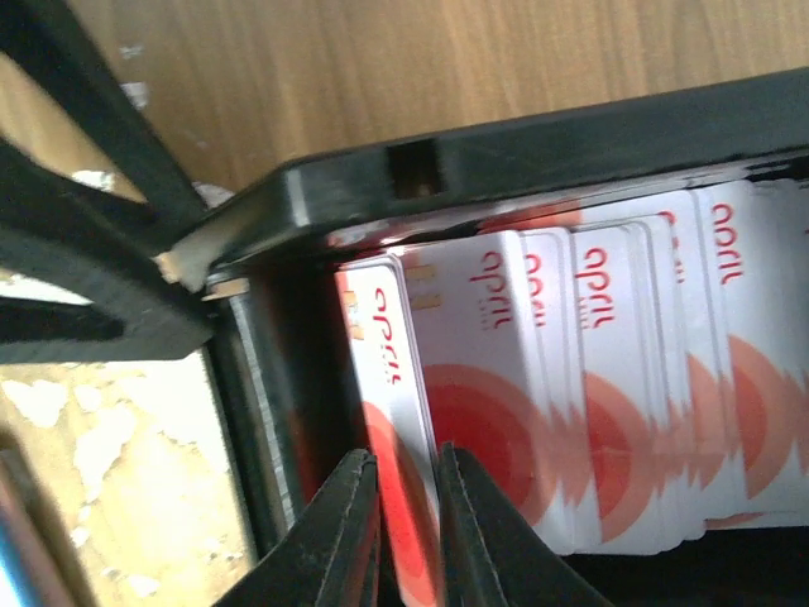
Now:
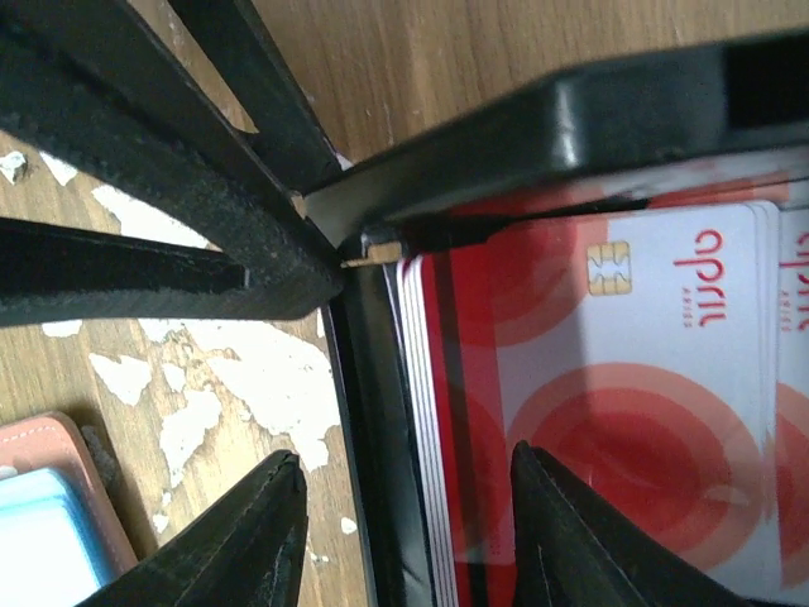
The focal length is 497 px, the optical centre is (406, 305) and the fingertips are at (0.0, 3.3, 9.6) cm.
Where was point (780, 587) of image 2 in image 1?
[601, 541]
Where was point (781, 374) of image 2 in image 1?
[585, 364]
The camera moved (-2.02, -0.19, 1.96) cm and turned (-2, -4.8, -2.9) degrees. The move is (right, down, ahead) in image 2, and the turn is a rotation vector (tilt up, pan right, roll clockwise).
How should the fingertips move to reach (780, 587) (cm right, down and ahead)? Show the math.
Same point in image 1: (601, 541)
Lens distortion: small
Corrected for the turn = (601, 541) rotated by (2, 4.8, 2.9) degrees = (635, 539)
Shift in x = 635 - 780 = -145 px
Pixels from centre = 635 - 406 = 229 px
Depth = (focal length * move right - pixels from centre * move ahead) / shift = (497 * (-2.02) - 229 * 1.96) / (-145) = (-1003.94 - 448.84) / (-145) = -1452.78 / (-145) = 10.0 cm
Right of the camera = (x - centre x) * depth / focal length = (780 - 406) * 10.0 / 497 = 7.5 cm
Down from the camera = (y - centre y) * depth / focal length = (587 - 305) * 10.0 / 497 = 5.7 cm
From the fingertips = (right, down, depth) - fingertips = (7.5, 5.7, 10.0) - (0.0, 3.3, 9.6) = (7.5, 2.4, 0.4) cm
Between the fingers? no
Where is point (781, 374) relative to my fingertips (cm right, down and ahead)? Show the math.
Same point in image 1: (585, 364)
Lens distortion: small
Corrected for the turn = (585, 364) rotated by (2, 4.8, 2.9) degrees = (630, 359)
Shift in x = 630 - 781 = -151 px
Pixels from centre = 630 - 406 = 224 px
Depth = (focal length * move right - pixels from centre * move ahead) / shift = (497 * (-2.02) - 224 * 1.96) / (-151) = (-1003.94 - 439.04) / (-151) = -1442.98 / (-151) = 9.6 cm
Right of the camera = (x - centre x) * depth / focal length = (781 - 406) * 9.6 / 497 = 7.2 cm
Down from the camera = (y - centre y) * depth / focal length = (374 - 305) * 9.6 / 497 = 1.3 cm
From the fingertips = (right, down, depth) - fingertips = (7.2, 1.3, 9.6) - (0.0, 3.3, 9.6) = (7.2, -2.0, 0.0) cm
Between the fingers? no
